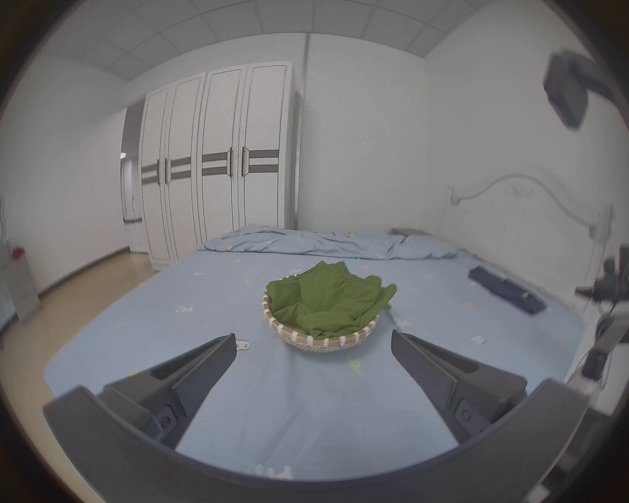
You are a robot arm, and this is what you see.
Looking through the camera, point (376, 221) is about one hundred ninety-one centimetres away.
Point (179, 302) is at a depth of forty-three centimetres.
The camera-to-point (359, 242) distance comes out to ninety-eight centimetres.
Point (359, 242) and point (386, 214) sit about one hundred fourteen centimetres from each other.
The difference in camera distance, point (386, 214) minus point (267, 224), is forty-nine centimetres.
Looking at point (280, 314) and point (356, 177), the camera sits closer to point (280, 314).
